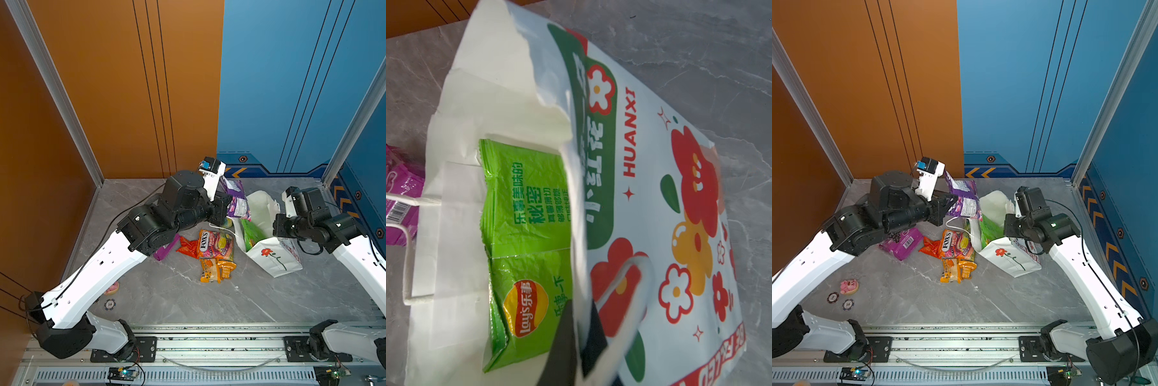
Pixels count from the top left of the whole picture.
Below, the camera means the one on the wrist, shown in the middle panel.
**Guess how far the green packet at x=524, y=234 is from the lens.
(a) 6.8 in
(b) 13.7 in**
a

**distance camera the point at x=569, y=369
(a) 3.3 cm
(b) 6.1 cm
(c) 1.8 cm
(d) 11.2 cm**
b

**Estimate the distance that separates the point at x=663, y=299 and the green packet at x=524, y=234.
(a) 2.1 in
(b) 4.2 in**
b

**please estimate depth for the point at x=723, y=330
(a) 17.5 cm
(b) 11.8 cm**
a

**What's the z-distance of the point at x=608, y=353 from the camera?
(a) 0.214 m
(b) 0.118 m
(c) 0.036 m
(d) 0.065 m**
d

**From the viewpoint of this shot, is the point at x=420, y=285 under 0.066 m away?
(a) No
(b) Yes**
a

